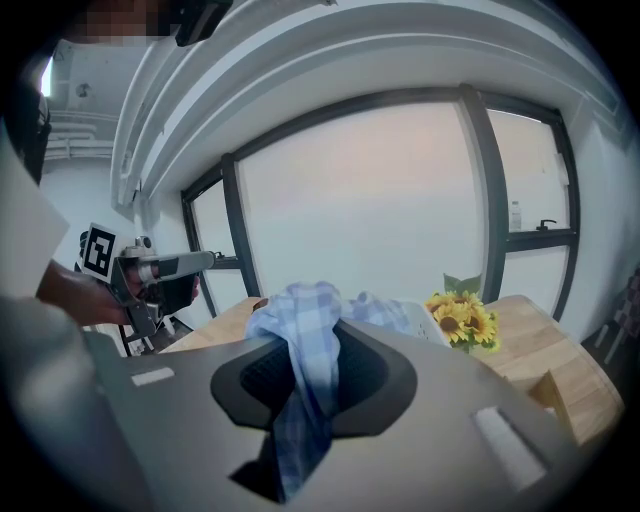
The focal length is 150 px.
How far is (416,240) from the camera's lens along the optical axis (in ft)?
2.43

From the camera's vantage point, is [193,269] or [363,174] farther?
[363,174]

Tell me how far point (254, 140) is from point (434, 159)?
1.14 metres

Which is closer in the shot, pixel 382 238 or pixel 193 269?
pixel 193 269

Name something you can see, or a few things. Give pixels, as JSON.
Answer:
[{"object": "cloth", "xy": [312, 329]}]

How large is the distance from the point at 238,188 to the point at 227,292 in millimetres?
1081

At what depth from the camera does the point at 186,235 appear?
55.37 inches

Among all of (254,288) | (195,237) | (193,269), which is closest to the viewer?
(193,269)

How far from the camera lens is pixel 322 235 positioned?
93.2 centimetres

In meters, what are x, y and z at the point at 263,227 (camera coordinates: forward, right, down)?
(1.089, -0.414, -0.206)

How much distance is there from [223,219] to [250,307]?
3.066ft

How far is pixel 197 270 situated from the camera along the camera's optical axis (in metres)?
0.18

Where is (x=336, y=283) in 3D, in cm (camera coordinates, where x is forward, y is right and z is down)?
(97.8, 11.8, 18.9)

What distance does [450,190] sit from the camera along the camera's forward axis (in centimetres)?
60.6

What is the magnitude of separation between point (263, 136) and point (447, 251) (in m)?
1.35

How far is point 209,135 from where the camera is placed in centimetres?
67.1

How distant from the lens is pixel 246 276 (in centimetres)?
114.9

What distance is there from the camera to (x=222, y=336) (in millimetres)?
500
